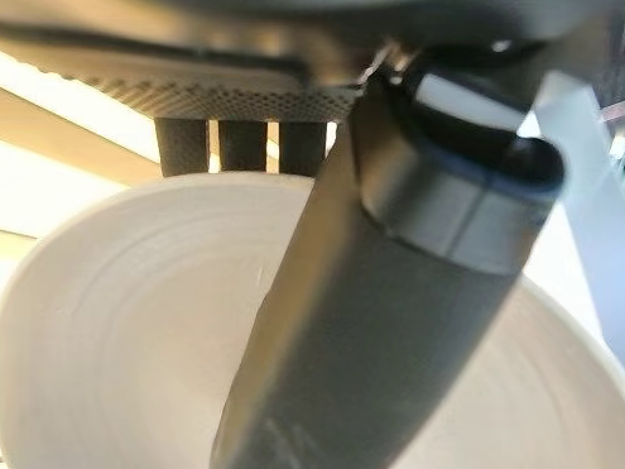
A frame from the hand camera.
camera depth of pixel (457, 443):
13 centimeters
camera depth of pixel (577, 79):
6 centimeters
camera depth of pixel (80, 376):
14 centimeters
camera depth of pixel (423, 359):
7 centimeters
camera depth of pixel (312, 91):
6 centimeters
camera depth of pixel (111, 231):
11 centimeters
